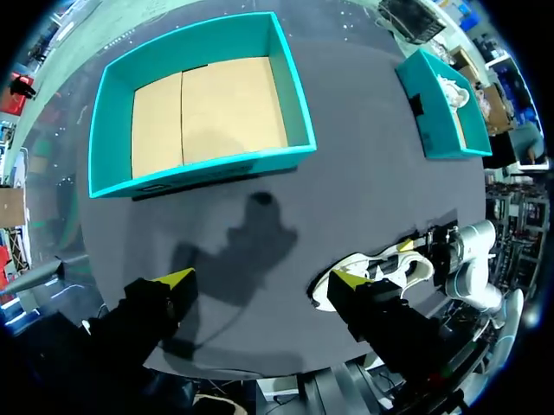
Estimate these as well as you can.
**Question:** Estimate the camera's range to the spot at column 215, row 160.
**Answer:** 20.7 centimetres

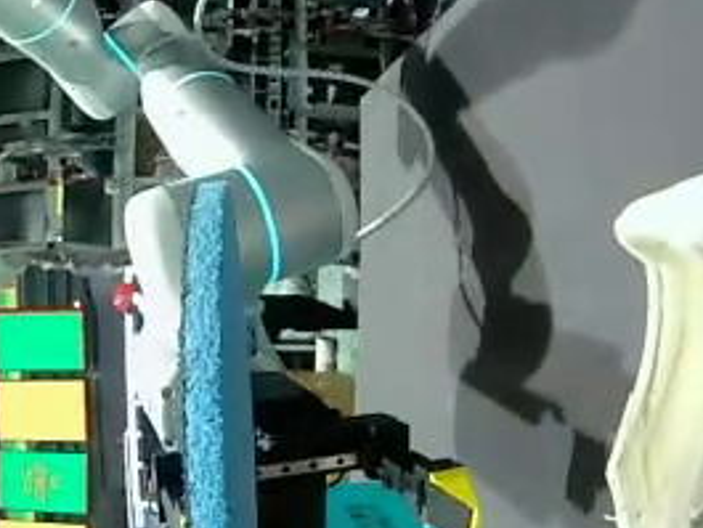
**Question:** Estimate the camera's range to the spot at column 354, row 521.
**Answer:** 61.3 centimetres

